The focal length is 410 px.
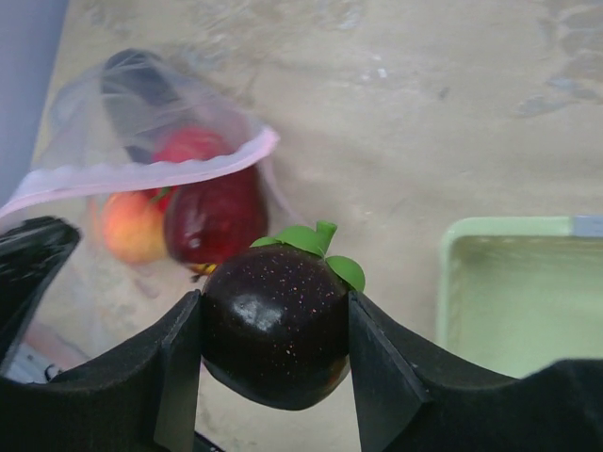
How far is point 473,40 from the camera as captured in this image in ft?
1.04

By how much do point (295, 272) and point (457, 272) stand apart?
0.617 feet

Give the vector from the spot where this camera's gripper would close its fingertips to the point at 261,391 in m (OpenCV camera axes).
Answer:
(-0.004, 0.024, -0.021)

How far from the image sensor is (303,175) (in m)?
0.37

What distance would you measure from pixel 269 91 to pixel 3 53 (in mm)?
360

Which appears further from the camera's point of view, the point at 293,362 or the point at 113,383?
the point at 293,362

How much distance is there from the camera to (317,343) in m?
0.13

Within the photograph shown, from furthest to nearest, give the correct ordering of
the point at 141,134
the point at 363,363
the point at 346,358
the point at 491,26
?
1. the point at 141,134
2. the point at 491,26
3. the point at 346,358
4. the point at 363,363

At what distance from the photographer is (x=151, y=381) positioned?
74 millimetres

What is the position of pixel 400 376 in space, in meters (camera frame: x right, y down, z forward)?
(0.018, 0.027, 0.074)

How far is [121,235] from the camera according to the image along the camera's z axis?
1.113 ft

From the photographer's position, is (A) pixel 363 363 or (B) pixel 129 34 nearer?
(A) pixel 363 363

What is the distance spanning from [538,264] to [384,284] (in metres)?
0.11

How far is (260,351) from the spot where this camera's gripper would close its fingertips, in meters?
0.03

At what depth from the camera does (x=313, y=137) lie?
366 mm

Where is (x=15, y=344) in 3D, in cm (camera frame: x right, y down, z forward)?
(-11.8, 4.9, 16.1)

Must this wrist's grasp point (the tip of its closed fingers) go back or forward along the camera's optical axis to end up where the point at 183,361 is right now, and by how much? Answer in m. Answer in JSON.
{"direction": "back", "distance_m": 0.050}

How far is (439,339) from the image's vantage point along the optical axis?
240 mm

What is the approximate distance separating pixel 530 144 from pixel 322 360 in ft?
0.83

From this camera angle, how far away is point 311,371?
127mm

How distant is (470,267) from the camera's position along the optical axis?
31.0 centimetres

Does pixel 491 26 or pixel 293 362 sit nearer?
pixel 293 362

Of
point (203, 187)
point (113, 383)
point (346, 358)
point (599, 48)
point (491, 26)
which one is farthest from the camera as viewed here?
point (491, 26)

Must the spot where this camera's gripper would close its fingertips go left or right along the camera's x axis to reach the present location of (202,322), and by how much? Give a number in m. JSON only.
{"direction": "left", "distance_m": 0.019}

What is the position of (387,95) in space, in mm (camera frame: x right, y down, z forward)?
(71, -107, 341)

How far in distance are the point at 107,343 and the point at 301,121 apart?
331 mm

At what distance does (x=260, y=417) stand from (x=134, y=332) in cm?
17.1
